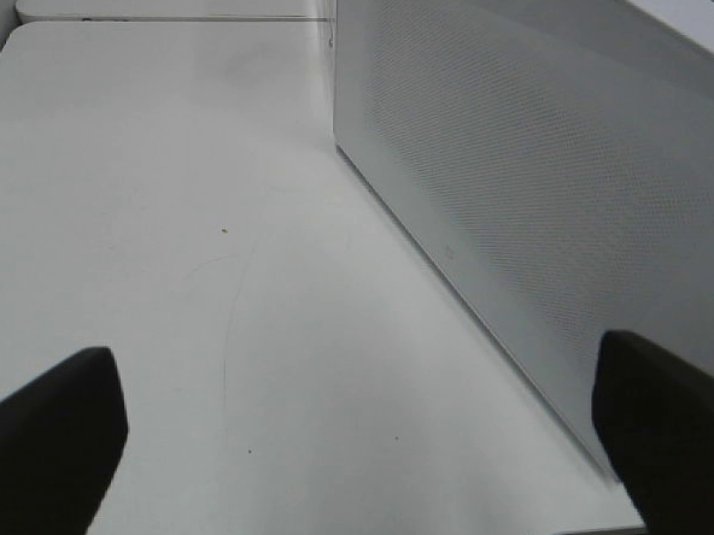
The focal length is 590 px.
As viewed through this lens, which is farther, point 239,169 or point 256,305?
point 239,169

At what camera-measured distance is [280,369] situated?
0.400 metres

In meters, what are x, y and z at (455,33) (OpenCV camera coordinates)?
(0.056, -0.133, 0.335)

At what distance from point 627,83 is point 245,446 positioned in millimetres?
285

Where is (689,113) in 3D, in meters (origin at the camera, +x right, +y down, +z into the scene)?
(0.128, -0.059, 0.229)

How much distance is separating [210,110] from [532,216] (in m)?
0.362

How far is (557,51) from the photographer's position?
27.4 cm

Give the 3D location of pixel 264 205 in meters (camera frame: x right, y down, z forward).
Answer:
(-0.077, -0.052, 0.497)

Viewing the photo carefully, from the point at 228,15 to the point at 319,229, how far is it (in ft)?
1.162

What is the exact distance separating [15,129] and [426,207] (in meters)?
0.385

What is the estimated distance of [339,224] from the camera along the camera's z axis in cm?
48.7

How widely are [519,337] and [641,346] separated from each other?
29.2 centimetres

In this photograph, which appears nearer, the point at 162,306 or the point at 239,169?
the point at 162,306

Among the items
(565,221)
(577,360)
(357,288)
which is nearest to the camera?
(565,221)

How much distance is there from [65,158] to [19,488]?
496 millimetres

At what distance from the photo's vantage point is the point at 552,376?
37.8 cm

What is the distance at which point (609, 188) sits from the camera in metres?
0.277

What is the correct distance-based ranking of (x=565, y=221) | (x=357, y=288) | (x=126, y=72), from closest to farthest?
(x=565, y=221) < (x=357, y=288) < (x=126, y=72)

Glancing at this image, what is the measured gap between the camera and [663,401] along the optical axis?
0.323 ft

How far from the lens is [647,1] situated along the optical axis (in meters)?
0.233

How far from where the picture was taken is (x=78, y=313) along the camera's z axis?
0.421 metres

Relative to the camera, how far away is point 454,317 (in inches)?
17.06

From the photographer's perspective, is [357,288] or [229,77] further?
[229,77]
